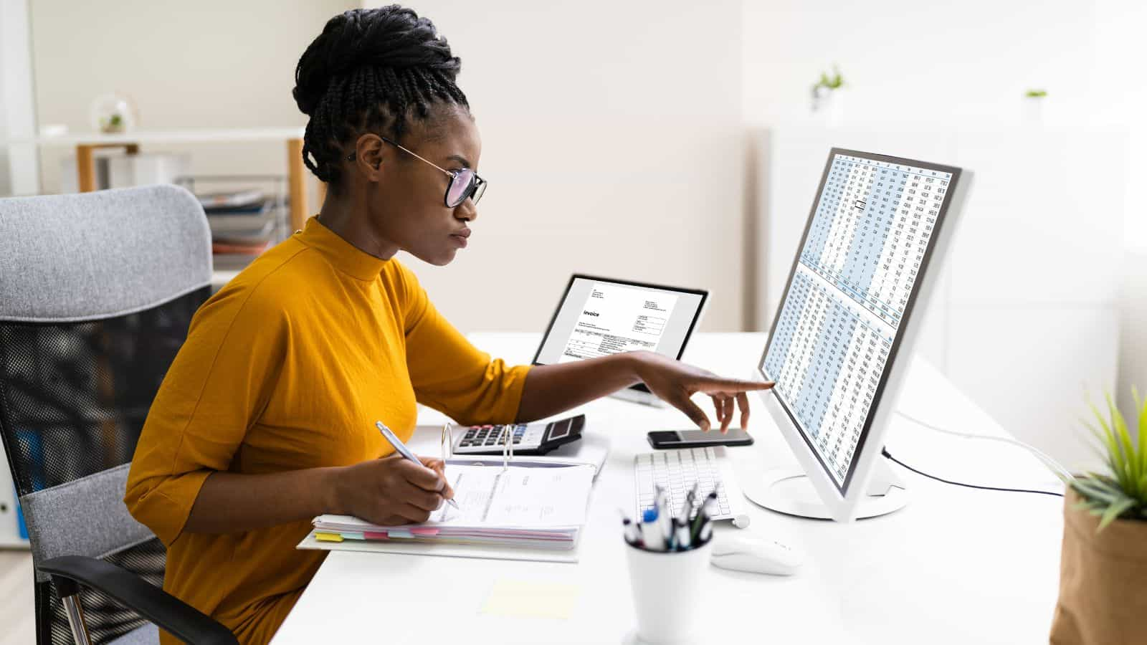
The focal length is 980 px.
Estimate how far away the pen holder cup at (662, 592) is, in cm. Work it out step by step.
Edges: (667, 552), (667, 644)
Physical span across the line of sight: about 8.2 cm
Span in the image = 644 - 552 = 92 px
Distance = focal length * physical span / span in the image = 980 * 8.2 / 92 = 87.3 cm
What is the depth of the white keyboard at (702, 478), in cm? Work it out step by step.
Edges: (634, 491), (739, 492)
Physical span across the line of sight: about 14.2 cm
Span in the image = sqrt((739 - 634)^2 + (492 - 491)^2) = 105 px
Distance = focal length * physical span / span in the image = 980 * 14.2 / 105 = 132.5 cm
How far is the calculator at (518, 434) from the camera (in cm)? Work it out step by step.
Edges: (452, 447), (583, 432)
Physical span across the line of sight: about 19.9 cm
Span in the image = sqrt((583 - 452)^2 + (447 - 432)^2) = 132 px
Distance = focal length * physical span / span in the image = 980 * 19.9 / 132 = 147.7 cm
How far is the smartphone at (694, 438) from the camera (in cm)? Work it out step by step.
Edges: (647, 440), (752, 437)
Physical span across the line of sight: about 15.8 cm
Span in the image = sqrt((752 - 647)^2 + (440 - 437)^2) = 105 px
Distance = focal length * physical span / span in the image = 980 * 15.8 / 105 = 147.5 cm
